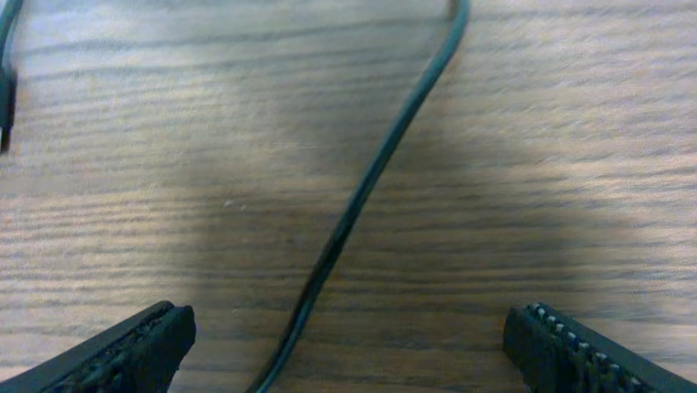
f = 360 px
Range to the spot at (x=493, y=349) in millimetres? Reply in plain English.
The distance between the lens and the spot at (x=493, y=349) is 104 mm.
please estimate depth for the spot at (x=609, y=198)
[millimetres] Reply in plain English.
Along the camera's viewing axis, the spot at (x=609, y=198) is 109 mm out.
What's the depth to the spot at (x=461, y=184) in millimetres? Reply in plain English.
The spot at (x=461, y=184) appears at a camera distance of 118 mm.
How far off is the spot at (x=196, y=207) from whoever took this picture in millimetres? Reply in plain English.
The spot at (x=196, y=207) lies at roughly 134 mm from the camera.
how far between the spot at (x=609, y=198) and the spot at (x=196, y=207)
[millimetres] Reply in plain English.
Going straight from the spot at (x=609, y=198) to the spot at (x=196, y=207) covers 140 mm.
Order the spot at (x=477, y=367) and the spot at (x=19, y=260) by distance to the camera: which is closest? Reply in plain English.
The spot at (x=477, y=367) and the spot at (x=19, y=260) differ in depth, and the closer of them is the spot at (x=477, y=367).
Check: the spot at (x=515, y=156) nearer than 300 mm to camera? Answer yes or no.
yes
